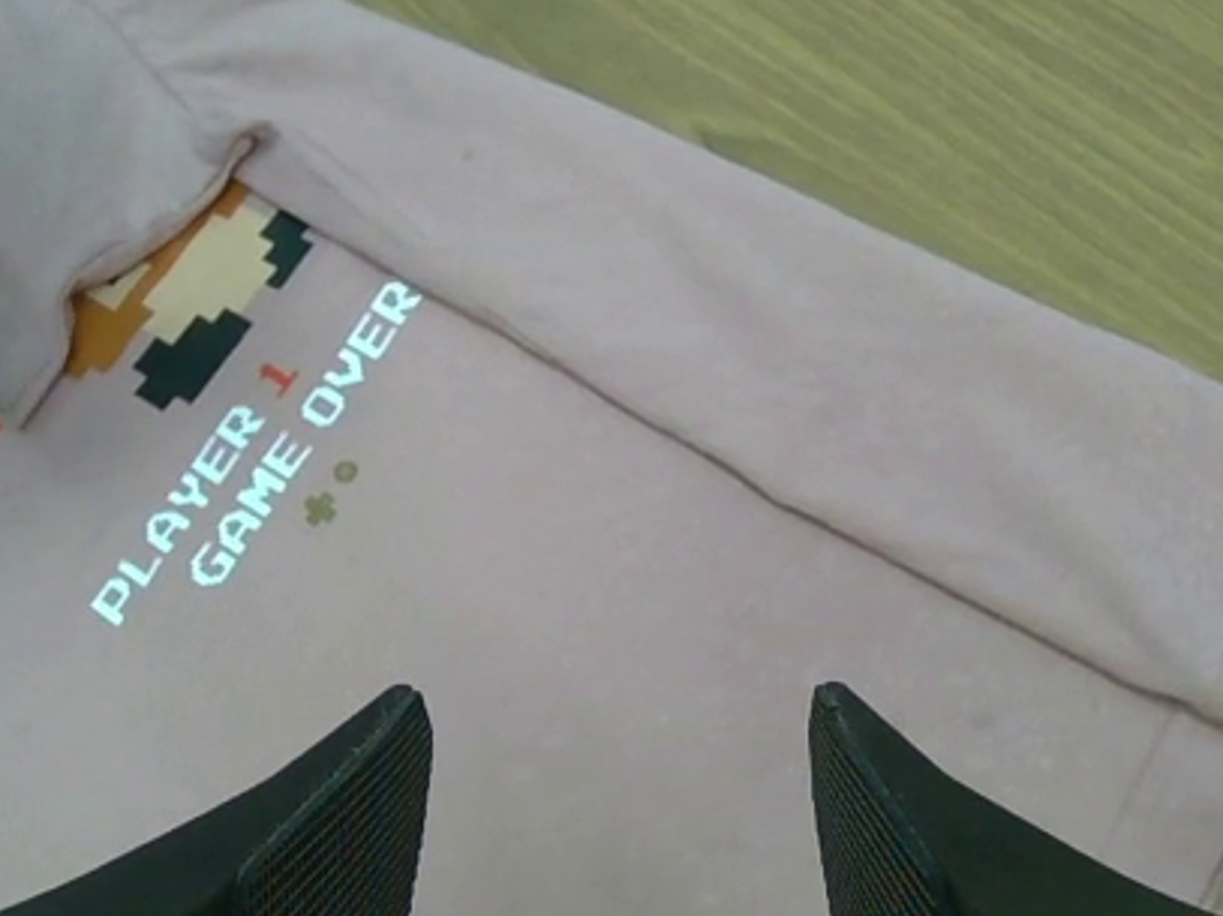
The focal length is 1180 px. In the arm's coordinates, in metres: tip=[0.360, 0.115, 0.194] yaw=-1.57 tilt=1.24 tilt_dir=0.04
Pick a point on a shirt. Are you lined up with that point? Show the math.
Shirt: pixel (683, 587)
Where the gripper would land if it went straight down: (717, 870)
Error right in the picture ≈ -0.008 m
Error up in the picture ≈ 0.079 m
Picture right, in the arm's axes = (cos(yaw), sin(yaw)) = (cos(-1.57), sin(-1.57)) = (0.001, -1.000)
Picture up, in the arm's axes = (-sin(yaw), cos(yaw)) = (1.000, 0.001)
Move = error right * picture right + error up * picture up = -0.008 * (0.001, -1.000) + 0.079 * (1.000, 0.001) = (0.079, 0.008) m
New position = tip + move = (0.360, 0.115) + (0.079, 0.008) = (0.439, 0.123) m
Distance to move = sqrt(0.079^2 + 0.008^2) = 0.079 m
Lined up (within 0.02 m)? 0.079 >= 0.02, so no
